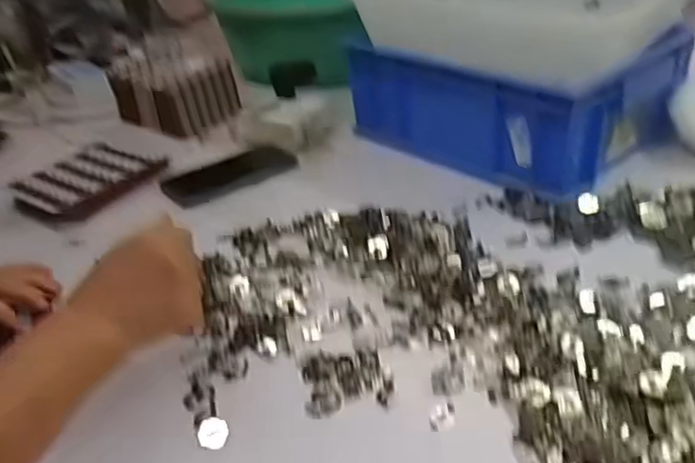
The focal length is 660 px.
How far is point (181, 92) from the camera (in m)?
0.928
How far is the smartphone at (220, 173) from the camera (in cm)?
82.2
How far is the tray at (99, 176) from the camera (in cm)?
80.3
